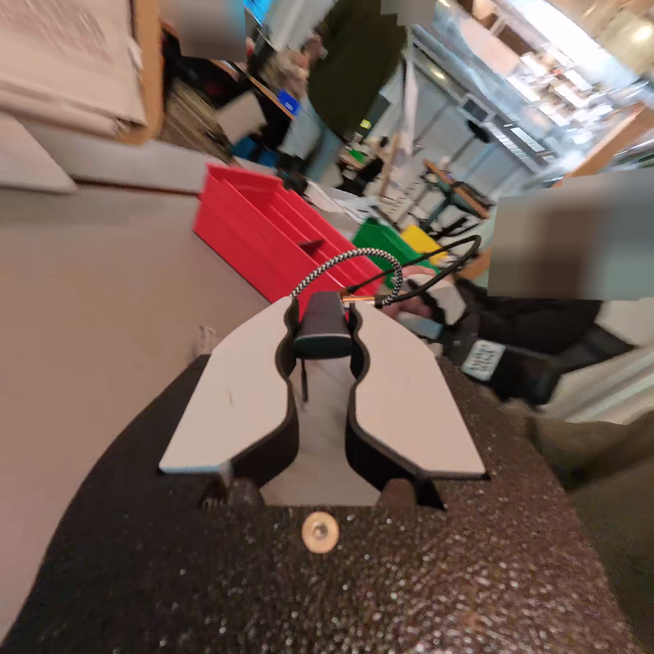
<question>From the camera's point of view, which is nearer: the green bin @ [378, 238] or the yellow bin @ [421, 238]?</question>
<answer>The green bin.</answer>
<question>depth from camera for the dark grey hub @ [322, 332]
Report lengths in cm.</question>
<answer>10.9 centimetres.</answer>
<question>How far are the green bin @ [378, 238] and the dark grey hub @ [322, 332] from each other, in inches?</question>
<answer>30.2 inches.</answer>
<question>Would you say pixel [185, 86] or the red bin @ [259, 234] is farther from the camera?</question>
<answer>Pixel [185, 86].</answer>
